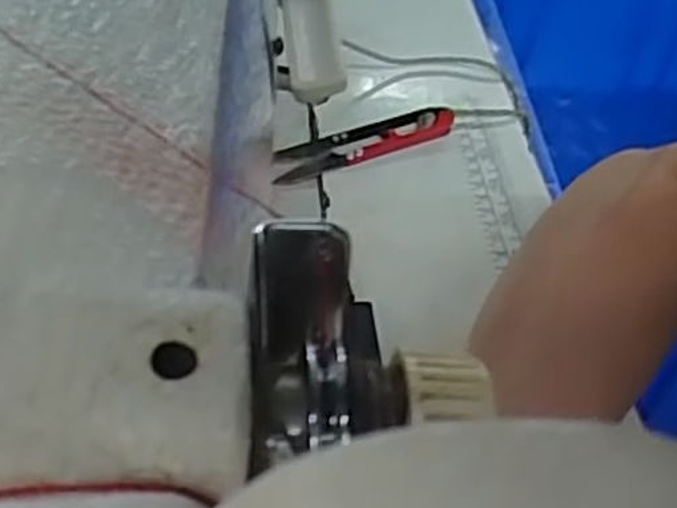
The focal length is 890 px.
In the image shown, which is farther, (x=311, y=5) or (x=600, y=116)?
(x=600, y=116)

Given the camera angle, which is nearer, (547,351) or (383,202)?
(547,351)

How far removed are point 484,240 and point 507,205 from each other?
3.0 centimetres

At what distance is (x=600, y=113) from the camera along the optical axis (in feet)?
3.340

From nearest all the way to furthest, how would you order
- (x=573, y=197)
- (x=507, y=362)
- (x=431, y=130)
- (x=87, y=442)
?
(x=87, y=442), (x=507, y=362), (x=573, y=197), (x=431, y=130)

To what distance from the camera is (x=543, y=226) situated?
1.179ft

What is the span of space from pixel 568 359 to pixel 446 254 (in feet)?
0.369

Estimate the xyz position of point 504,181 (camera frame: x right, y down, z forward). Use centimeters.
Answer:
(8.4, -3.7, 45.6)

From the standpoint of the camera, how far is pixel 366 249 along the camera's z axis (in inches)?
15.65

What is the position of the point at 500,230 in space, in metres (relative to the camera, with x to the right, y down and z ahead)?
(0.077, -0.011, 0.426)

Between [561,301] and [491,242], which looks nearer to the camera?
[561,301]

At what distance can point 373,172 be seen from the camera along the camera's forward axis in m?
0.445

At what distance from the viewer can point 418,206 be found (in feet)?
1.423

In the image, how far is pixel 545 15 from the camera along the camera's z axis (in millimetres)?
942

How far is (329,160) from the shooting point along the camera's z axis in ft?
1.469

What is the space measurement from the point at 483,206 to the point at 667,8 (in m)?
0.656

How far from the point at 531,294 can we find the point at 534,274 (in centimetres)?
1.3

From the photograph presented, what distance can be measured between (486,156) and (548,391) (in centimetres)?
19.4

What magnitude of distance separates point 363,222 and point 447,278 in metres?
0.050

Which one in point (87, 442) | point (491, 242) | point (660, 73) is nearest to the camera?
point (87, 442)

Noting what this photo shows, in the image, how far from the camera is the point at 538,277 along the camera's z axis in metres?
0.327

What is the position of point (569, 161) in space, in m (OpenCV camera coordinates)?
(0.263, -0.105, 1.024)

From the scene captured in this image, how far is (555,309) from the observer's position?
31.4 cm
